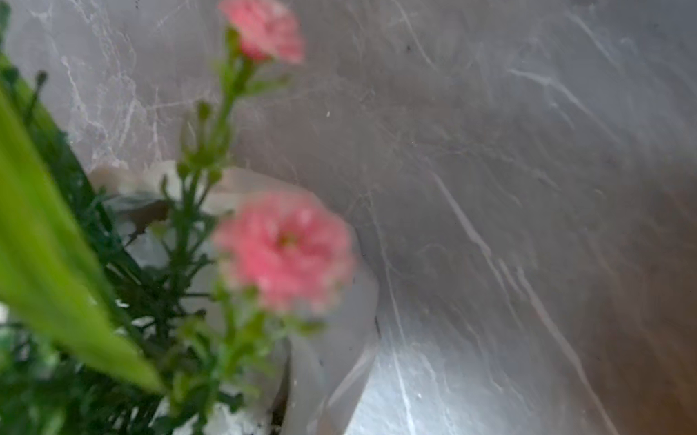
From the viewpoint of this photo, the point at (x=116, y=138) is 19.2 cm away.
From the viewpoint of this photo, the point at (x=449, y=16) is 16.8 cm away.
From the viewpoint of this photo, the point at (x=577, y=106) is 16.0 cm away.
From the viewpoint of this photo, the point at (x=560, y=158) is 16.0 cm away.
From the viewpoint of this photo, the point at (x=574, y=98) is 16.0 cm away.
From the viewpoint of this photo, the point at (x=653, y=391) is 15.3 cm away.
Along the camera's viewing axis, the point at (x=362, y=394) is 16.8 cm out.
